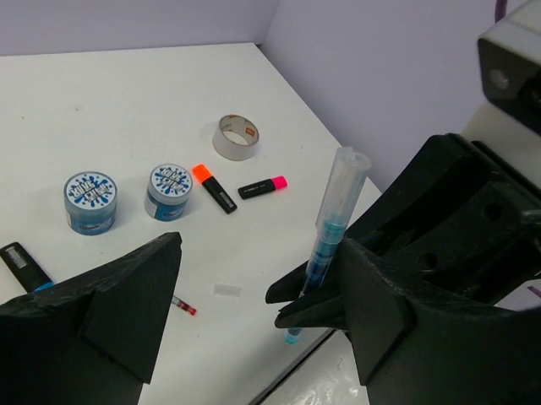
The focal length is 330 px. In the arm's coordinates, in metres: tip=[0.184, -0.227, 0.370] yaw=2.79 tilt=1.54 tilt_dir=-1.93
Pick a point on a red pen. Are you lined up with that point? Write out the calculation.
Red pen: pixel (184, 305)
Spot straight below the gripper: (145, 377)
Gap right in the image ≈ 0.031 m
Gap up in the image ≈ 0.093 m
Image right, in the arm's axes = (cos(yaw), sin(yaw)) = (cos(2.79), sin(2.79)) = (-0.939, 0.344)
Image up, in the arm's axes = (-sin(yaw), cos(yaw)) = (-0.344, -0.939)
Move = gap right · image right + gap up · image up = 0.031 · (-0.939, 0.344) + 0.093 · (-0.344, -0.939) = (-0.061, -0.077) m
New position = tip + move = (0.184, -0.227) + (-0.061, -0.077) = (0.123, -0.304) m
Distance to move = √((-0.061)² + (-0.077)²) = 0.098 m
Lined up (within 0.02 m)? 0.098 ≥ 0.02, so no
